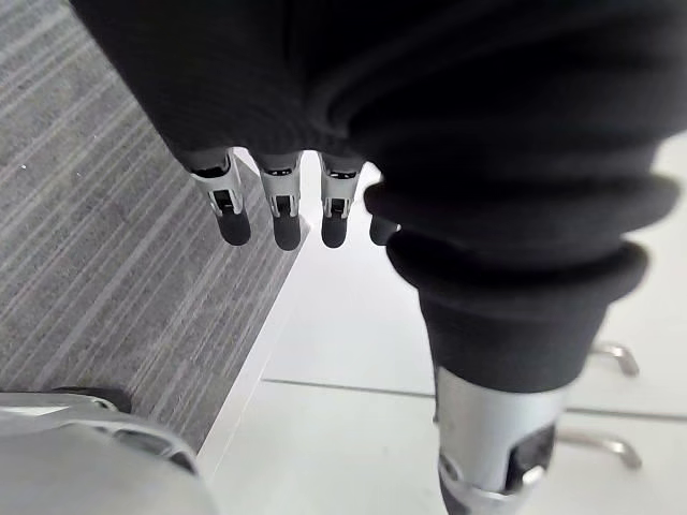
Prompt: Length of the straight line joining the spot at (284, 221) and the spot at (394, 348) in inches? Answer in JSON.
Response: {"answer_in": 11.6}

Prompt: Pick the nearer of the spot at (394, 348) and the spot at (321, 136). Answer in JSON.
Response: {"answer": "spot at (321, 136)"}

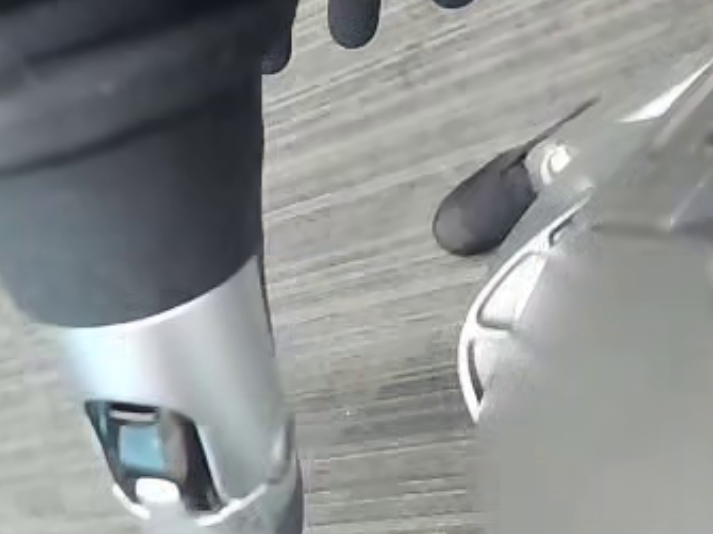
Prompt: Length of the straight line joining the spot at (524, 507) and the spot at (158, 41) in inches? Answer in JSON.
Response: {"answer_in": 3.2}

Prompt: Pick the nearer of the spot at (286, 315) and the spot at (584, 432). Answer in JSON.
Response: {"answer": "spot at (584, 432)"}

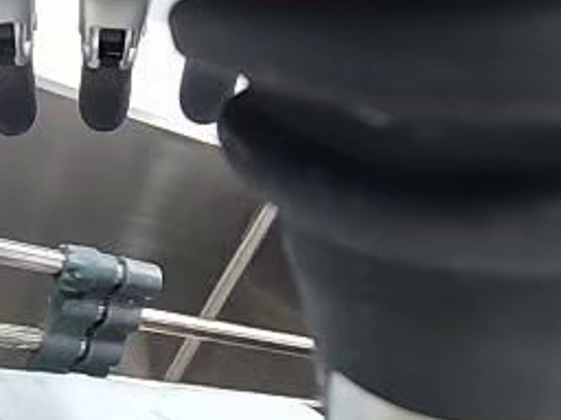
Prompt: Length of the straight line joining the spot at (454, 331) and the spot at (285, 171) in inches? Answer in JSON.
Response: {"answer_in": 0.8}

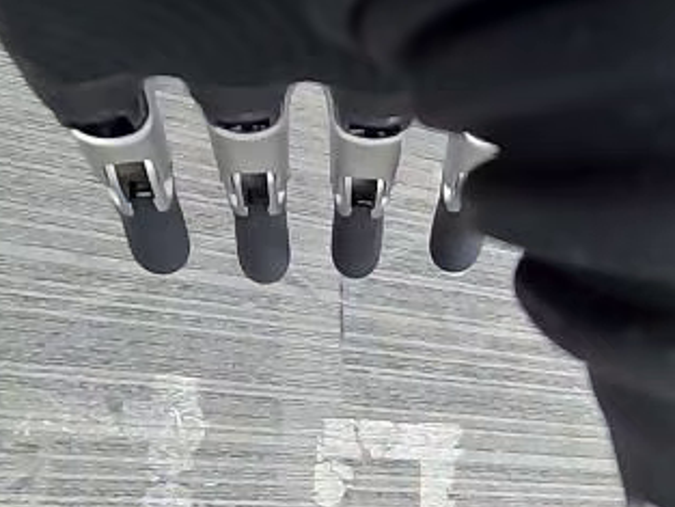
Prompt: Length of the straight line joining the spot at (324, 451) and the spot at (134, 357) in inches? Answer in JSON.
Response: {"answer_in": 7.9}

